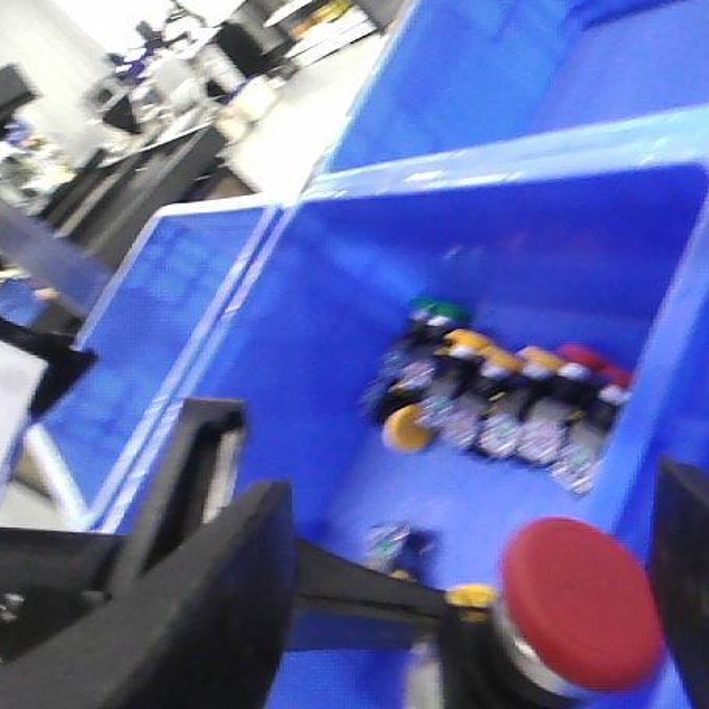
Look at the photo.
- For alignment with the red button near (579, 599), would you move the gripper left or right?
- right
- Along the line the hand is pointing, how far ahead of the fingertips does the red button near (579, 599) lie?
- about 1.3 inches
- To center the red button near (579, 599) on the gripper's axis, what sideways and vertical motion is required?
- 0.9 inches to the right; 1.6 inches down
